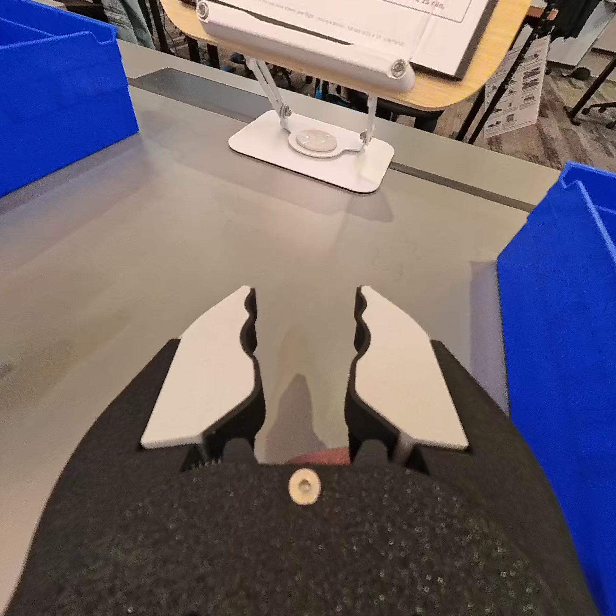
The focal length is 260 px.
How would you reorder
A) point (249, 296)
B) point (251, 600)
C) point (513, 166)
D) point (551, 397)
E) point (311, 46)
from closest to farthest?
point (251, 600) < point (249, 296) < point (551, 397) < point (311, 46) < point (513, 166)

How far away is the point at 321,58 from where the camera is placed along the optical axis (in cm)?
23.1

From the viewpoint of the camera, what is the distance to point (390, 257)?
281 mm

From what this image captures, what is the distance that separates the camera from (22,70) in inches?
9.09

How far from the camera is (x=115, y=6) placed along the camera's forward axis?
881 millimetres

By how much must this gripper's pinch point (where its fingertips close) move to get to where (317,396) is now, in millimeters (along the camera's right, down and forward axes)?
(7, 74, 45)

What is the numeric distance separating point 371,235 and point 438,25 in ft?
0.576

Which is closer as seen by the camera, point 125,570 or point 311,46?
point 125,570

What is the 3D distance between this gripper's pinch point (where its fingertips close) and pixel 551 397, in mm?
169

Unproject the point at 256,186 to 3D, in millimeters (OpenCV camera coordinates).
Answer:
(-65, -152, 325)

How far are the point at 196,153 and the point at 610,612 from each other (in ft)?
1.625

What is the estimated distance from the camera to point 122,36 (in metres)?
0.931

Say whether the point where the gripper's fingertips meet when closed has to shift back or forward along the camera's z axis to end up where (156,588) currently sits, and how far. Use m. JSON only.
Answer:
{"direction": "back", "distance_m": 0.105}

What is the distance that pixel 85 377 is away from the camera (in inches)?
6.96

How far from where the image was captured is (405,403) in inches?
2.74

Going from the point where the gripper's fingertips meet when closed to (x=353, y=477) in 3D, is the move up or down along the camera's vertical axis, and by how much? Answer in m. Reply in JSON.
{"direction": "down", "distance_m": 0.043}

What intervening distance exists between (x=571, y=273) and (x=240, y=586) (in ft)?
0.799

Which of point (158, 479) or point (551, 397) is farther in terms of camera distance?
point (551, 397)

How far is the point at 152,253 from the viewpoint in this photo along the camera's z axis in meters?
0.245

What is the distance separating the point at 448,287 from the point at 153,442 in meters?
0.279

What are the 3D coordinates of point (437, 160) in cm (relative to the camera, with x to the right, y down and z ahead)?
(21.2, -24.3, 42.4)

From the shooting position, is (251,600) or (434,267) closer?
(251,600)

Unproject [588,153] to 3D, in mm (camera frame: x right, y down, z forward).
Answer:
(2611, -1438, 2405)

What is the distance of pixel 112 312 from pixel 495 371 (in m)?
0.318

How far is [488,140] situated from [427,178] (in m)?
2.720

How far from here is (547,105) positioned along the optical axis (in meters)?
3.121

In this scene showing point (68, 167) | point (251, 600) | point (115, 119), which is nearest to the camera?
point (251, 600)
